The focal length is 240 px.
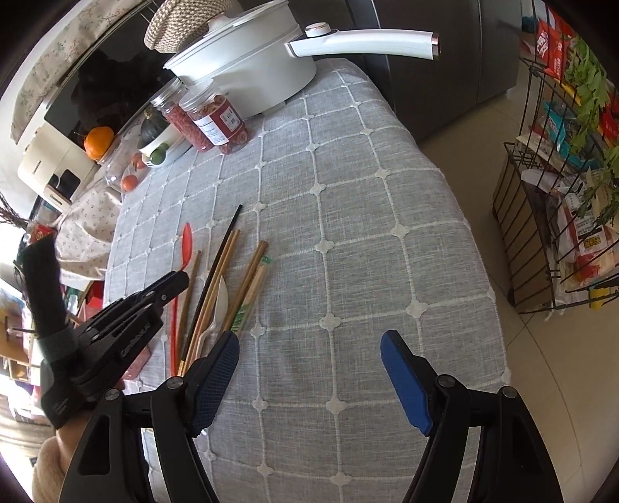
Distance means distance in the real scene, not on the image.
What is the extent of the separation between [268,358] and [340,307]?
0.258ft

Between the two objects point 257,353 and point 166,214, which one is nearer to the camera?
point 257,353

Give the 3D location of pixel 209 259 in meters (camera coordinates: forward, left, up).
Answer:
(0.265, 0.120, 0.016)

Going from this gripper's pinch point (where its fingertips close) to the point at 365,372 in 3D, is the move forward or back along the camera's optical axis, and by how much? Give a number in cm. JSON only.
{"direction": "forward", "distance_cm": 4.1}

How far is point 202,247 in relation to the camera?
10.89 inches

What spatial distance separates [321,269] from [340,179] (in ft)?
0.330

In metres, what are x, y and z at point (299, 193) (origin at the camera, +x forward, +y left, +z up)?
(0.249, 0.013, 0.085)

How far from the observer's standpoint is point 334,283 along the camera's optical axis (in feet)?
0.669

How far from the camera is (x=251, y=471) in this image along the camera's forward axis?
16.4 cm

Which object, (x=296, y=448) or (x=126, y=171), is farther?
(x=126, y=171)

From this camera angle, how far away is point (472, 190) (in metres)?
0.471

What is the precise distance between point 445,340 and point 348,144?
0.746 ft

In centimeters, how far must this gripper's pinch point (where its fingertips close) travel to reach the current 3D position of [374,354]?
7.0

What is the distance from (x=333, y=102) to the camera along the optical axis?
28.4cm

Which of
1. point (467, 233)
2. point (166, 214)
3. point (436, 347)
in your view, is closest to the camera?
point (436, 347)

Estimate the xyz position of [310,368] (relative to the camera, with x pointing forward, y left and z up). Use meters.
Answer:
(0.186, 0.001, -0.080)

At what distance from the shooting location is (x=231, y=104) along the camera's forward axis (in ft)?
0.925

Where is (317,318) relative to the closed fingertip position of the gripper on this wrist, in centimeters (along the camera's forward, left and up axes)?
(6.9, -0.4, -0.3)

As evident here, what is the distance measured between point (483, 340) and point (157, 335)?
35.6 cm

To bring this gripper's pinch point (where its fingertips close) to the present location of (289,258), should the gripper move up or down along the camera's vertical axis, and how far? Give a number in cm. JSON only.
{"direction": "up", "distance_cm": 5.0}

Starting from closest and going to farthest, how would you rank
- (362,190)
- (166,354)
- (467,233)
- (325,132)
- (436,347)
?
(436,347)
(467,233)
(362,190)
(166,354)
(325,132)

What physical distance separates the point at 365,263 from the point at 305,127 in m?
0.213

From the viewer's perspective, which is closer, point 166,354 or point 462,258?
point 462,258

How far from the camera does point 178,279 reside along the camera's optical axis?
0.198 meters

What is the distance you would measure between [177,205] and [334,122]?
0.872 feet

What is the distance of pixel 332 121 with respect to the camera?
0.889 ft

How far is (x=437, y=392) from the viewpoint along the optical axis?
6.6cm
